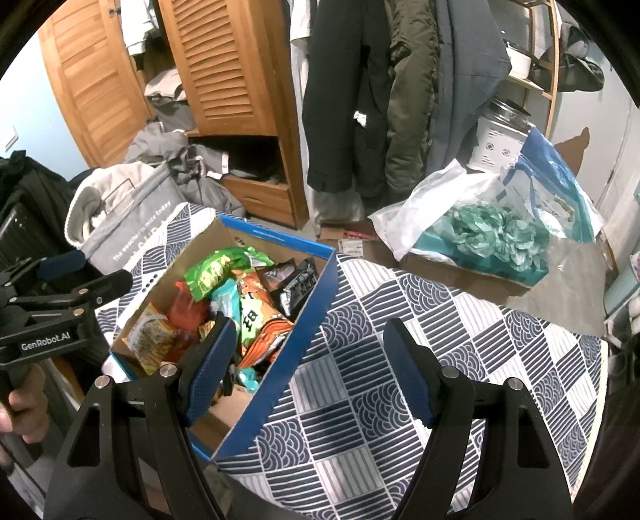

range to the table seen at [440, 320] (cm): 35
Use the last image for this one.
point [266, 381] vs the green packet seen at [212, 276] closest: point [266, 381]
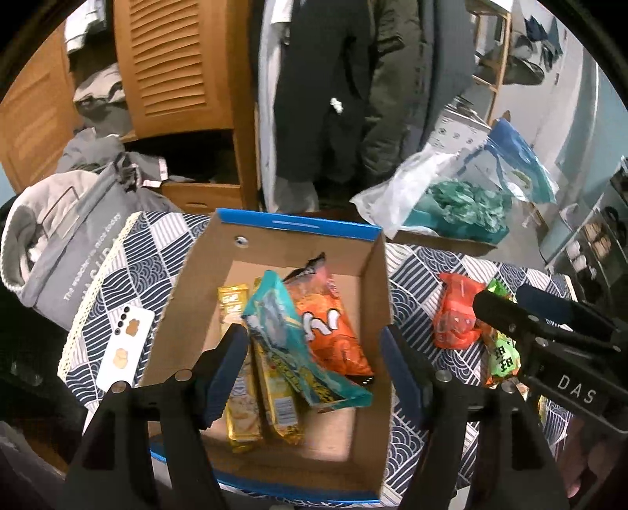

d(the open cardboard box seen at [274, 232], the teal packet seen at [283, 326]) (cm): 16
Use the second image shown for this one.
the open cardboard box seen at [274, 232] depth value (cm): 32
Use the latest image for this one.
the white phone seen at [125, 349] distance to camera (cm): 27
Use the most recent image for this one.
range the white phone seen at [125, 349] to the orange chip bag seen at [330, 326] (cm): 32
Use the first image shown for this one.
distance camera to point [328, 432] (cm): 27
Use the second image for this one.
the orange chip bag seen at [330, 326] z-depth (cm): 26
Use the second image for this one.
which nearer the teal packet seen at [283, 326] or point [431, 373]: point [431, 373]
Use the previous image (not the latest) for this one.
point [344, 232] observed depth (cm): 86
